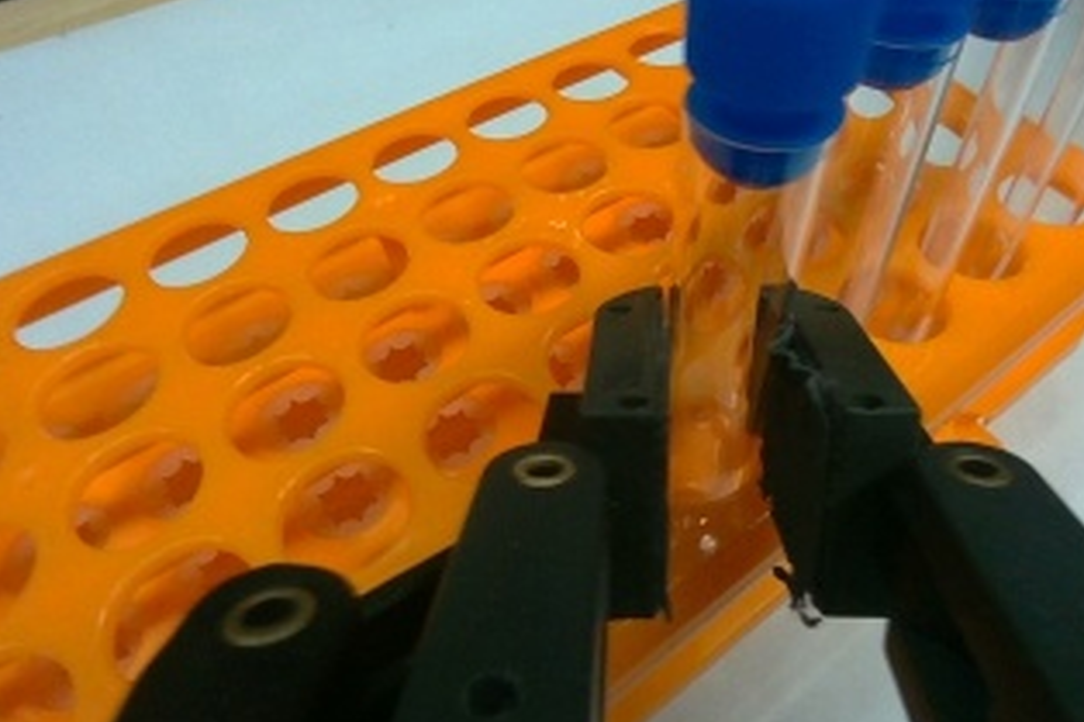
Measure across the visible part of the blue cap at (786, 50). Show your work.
Physical size ≈ 1.3 cm
Endpoints: (688, 50), (864, 50)
Size in pixels = 864 − 688 = 176 px
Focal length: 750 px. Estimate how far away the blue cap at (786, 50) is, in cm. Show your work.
Distance from the camera = focal length × physical size / size in pixels = 750 × 1.3 / 176 = 5.5 cm
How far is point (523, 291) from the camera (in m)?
0.137
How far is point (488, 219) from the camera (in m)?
0.151
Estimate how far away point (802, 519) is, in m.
0.078
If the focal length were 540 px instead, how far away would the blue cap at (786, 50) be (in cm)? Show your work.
Distance from the camera = focal length × physical size / size in pixels = 540 × 1.3 / 176 = 4.0 cm
